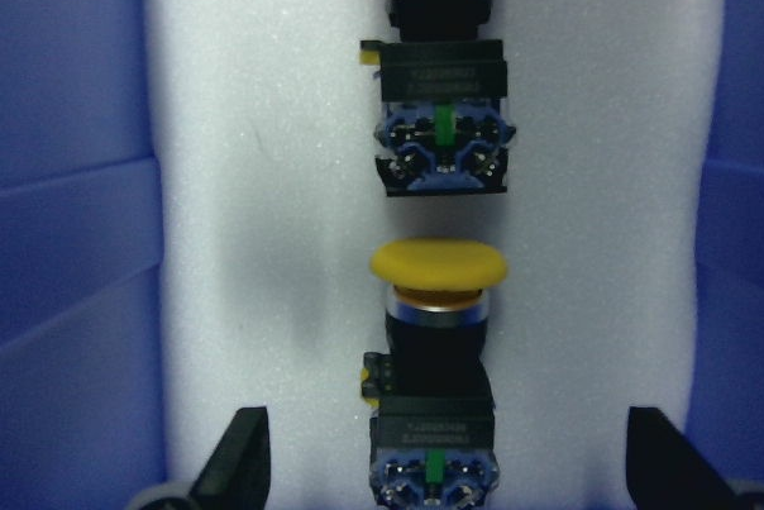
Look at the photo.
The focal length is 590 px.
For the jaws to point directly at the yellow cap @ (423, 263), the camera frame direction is up.
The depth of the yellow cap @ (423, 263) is 6 in.
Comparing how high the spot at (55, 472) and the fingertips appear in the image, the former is lower.
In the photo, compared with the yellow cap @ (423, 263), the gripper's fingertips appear lower.
